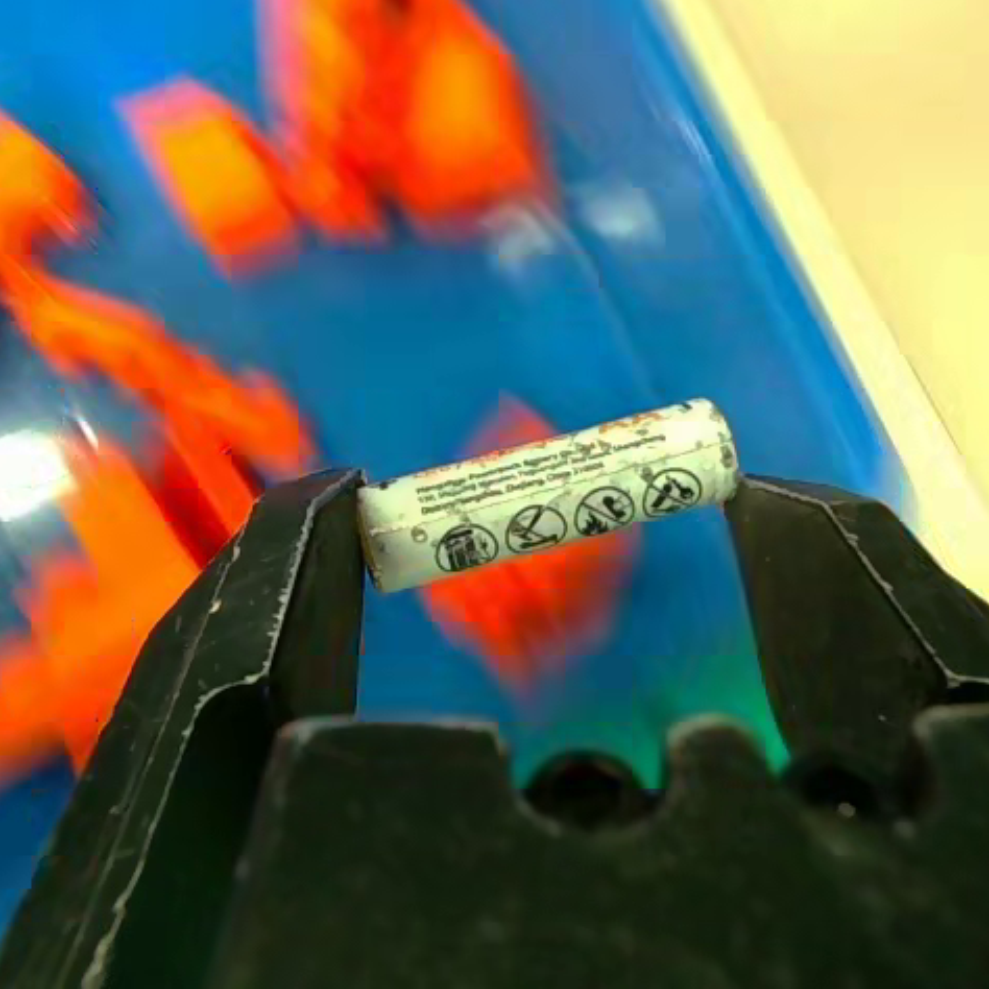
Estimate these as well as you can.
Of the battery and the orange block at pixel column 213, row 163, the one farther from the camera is the orange block.
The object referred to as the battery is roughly 5 centimeters long.
